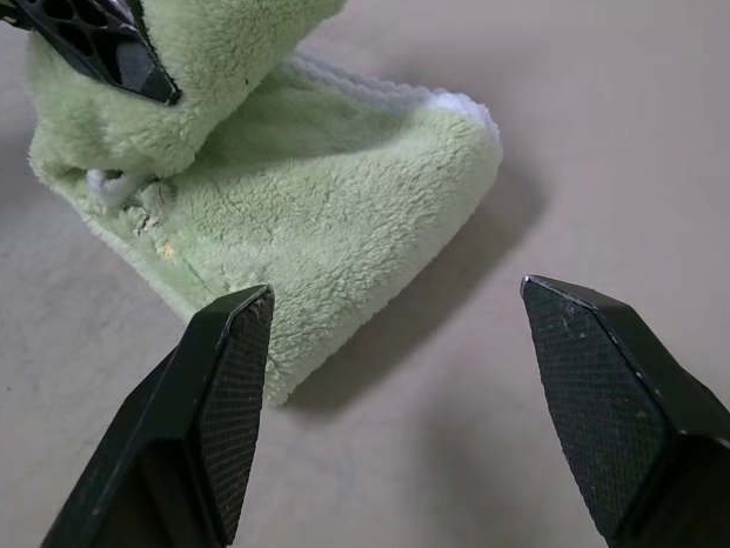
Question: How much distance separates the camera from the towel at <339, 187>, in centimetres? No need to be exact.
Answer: about 15 cm

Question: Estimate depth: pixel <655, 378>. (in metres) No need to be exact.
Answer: about 0.06 m

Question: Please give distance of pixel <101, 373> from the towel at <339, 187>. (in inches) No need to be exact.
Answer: about 4 in

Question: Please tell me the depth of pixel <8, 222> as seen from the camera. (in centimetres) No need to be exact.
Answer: about 20 cm

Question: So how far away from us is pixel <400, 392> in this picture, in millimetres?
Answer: about 136 mm

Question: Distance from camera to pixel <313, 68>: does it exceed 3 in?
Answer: yes

